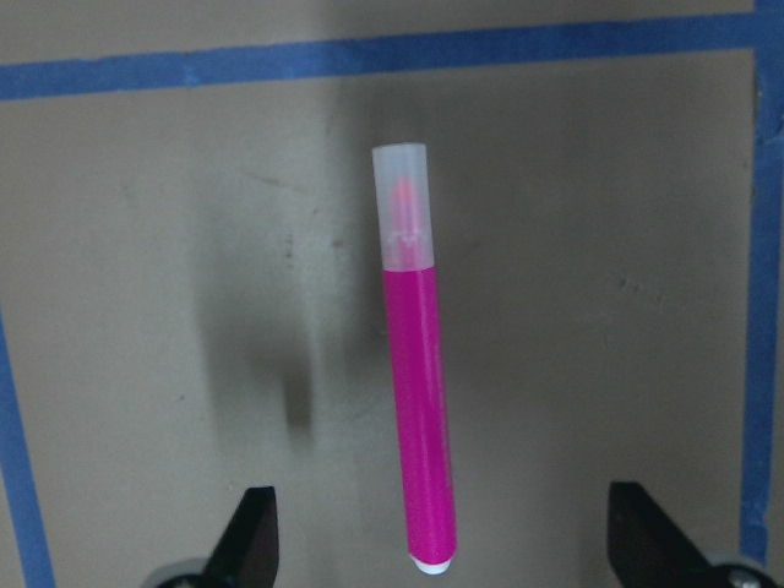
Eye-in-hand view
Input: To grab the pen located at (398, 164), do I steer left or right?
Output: Left.
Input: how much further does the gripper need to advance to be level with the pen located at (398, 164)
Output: 0.5 in.
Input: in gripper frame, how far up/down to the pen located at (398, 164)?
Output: 3.7 in up.
